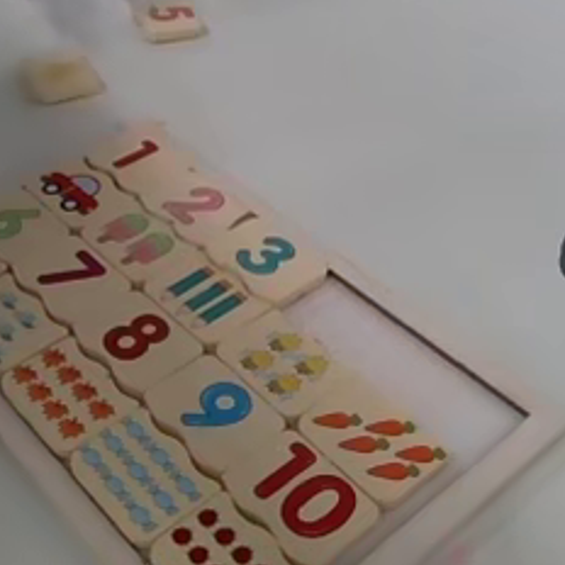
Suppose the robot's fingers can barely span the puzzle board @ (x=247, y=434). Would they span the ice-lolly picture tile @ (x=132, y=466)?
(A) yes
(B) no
(A) yes
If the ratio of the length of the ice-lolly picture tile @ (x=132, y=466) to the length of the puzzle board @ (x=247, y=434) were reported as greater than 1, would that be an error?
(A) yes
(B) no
(A) yes
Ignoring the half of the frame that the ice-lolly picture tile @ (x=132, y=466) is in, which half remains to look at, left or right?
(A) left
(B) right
(B) right
